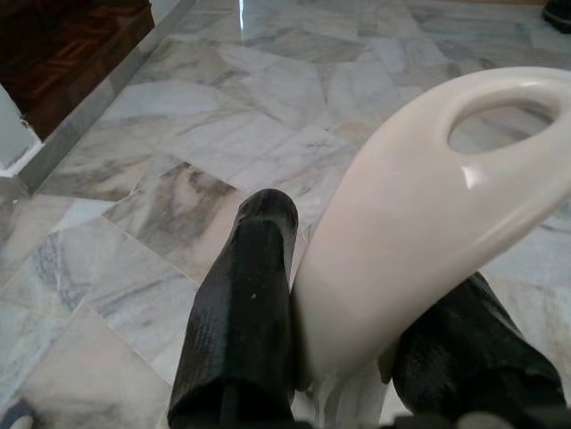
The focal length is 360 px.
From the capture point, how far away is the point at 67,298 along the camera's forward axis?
89.6 centimetres

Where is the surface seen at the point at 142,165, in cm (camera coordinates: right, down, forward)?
(-48.3, -15.0, 120.8)

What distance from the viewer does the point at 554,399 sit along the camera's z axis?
69 mm

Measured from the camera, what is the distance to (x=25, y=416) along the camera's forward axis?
28.84 inches

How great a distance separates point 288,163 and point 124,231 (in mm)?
549

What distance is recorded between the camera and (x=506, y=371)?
0.07 metres

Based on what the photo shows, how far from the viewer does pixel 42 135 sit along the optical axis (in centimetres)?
114.3

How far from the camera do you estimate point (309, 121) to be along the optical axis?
1.35 metres

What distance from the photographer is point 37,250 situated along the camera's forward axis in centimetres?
99.0

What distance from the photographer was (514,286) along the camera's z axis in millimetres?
905

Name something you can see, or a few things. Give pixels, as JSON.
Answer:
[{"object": "dustpan", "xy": [419, 205]}]

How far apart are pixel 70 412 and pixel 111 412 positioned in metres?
0.08

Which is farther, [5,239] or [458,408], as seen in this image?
[5,239]

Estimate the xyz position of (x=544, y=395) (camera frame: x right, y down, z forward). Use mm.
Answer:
(51, 36, 70)

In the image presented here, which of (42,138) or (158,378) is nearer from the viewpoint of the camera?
(158,378)

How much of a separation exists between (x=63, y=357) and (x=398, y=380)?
952 mm

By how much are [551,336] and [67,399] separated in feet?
3.56

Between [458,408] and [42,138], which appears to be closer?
[458,408]
